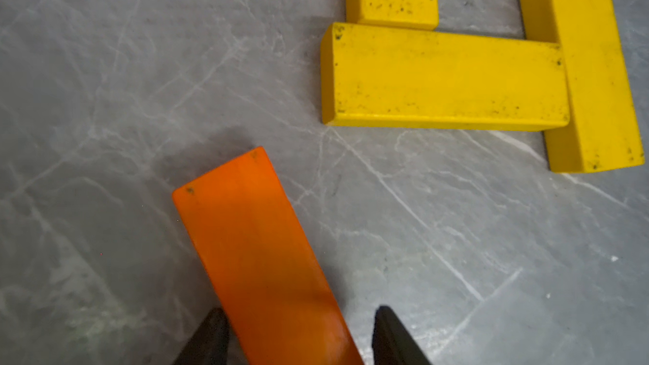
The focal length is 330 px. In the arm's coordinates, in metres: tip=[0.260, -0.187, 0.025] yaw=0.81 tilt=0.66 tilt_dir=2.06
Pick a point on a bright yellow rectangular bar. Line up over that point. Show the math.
Bright yellow rectangular bar: pixel (401, 77)
Where the gripper would land: (303, 324)
Error right in the image ≈ 0.033 m
Error up in the image ≈ 0.070 m
Image right, in the arm's axes = (cos(yaw), sin(yaw)) = (cos(0.81), sin(0.81)) = (0.689, 0.724)
Image up, in the arm's axes = (-sin(yaw), cos(yaw)) = (-0.724, 0.689)
Move = error right × image right + error up × image up = 0.033 × (0.689, 0.724) + 0.070 × (-0.724, 0.689) = (-0.028, 0.072) m
Target = tip + move = (0.260, -0.187) + (-0.028, 0.072) = (0.232, -0.115) m
Length of the move = √((-0.028)² + 0.072²) = 0.077 m
Lined up already (within 0.02 m)? 0.077 ≥ 0.02, so no
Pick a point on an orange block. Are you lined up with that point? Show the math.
Orange block: pixel (233, 205)
Where the gripper would land: (303, 324)
Error right in the image ≈ -0.020 m
Error up in the image ≈ 0.032 m
Image right, in the arm's axes = (cos(yaw), sin(yaw)) = (cos(0.81), sin(0.81)) = (0.689, 0.724)
Image up, in the arm's axes = (-sin(yaw), cos(yaw)) = (-0.724, 0.689)
Move = error right × image right + error up × image up = -0.020 × (0.689, 0.724) + 0.032 × (-0.724, 0.689) = (-0.037, 0.008) m
Target = tip + move = (0.260, -0.187) + (-0.037, 0.008) = (0.223, -0.179) m
Length of the move = √((-0.037)² + 0.008²) = 0.038 m
Lined up (within 0.02 m)? 0.038 ≥ 0.02, so no
